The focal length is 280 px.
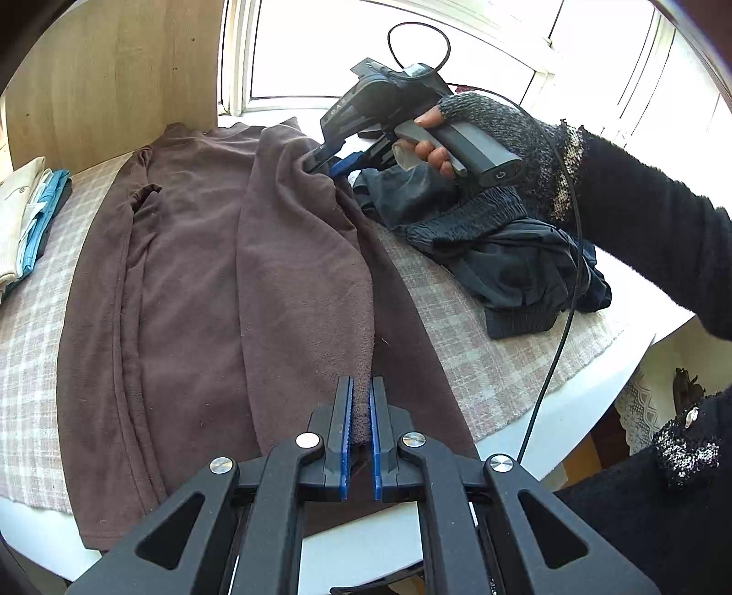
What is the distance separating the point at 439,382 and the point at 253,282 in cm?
17.4

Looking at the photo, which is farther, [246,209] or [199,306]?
[246,209]

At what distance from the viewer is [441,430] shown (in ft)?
0.619

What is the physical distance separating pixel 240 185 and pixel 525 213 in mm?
345

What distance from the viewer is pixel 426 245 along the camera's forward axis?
271 millimetres

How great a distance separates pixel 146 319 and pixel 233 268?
9.5 cm

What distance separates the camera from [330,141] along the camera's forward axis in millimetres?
273

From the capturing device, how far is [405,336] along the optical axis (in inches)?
9.05

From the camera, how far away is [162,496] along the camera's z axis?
0.397ft

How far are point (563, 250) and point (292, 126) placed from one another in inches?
15.61

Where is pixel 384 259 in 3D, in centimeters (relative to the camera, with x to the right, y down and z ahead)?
(2.2, -4.7, 26.8)

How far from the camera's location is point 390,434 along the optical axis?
8.6cm

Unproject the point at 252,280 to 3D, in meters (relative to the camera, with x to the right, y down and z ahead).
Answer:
(-0.094, -0.024, 0.228)

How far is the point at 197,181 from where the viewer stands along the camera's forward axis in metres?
0.301

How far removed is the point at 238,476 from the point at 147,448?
14.4 cm

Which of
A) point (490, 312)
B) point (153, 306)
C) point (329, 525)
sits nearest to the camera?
point (329, 525)

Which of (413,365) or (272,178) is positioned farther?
(272,178)

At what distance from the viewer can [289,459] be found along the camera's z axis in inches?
2.73

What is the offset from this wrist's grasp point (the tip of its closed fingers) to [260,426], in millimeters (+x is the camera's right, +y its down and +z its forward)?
(-68, 44, 37)

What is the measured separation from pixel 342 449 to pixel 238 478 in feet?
0.110

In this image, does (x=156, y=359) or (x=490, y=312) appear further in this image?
(x=490, y=312)

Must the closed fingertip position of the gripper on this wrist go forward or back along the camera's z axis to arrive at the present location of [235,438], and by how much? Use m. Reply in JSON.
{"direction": "forward", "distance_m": 0.034}

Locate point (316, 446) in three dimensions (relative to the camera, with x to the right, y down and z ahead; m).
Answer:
(-0.013, 0.041, 0.076)

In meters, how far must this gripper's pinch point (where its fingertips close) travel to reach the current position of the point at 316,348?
0.075

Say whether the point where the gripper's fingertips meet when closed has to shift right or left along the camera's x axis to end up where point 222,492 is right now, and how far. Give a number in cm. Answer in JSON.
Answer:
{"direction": "left", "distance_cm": 3.6}

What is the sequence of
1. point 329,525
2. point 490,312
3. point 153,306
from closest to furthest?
point 329,525, point 153,306, point 490,312

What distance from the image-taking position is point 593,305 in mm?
325
